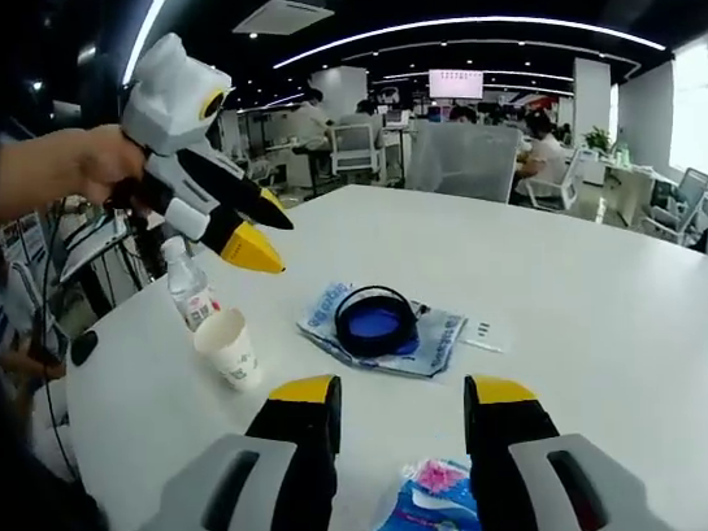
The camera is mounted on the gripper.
Find the distance between pixel column 422, row 157 and the camera. (Unit: centimeters) A rough figure will do. Write numbers in words.
one hundred four centimetres

Is the lit screen @ column 456, row 82 nearer the camera than pixel column 602, row 370, or is it the reverse?
pixel column 602, row 370

Compute the depth of pixel column 383, row 295 in camera coordinates. (Unit: centimeters) A rough figure will do. Write numbers in words.
forty-one centimetres

Give the range difference of pixel column 604, row 277 relative to pixel column 405, row 442. (Unit: centimeters) A rough figure will do. Write numbers in words.
sixteen centimetres

Depth reading at pixel column 611, row 234 (centimeters)? A rough figure will do. Write numbers in words.
fifty-four centimetres

